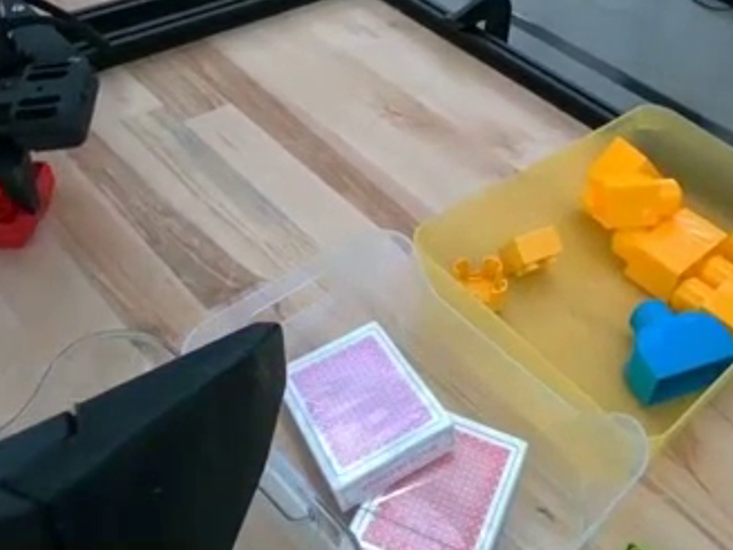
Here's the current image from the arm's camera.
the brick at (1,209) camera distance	509 millimetres
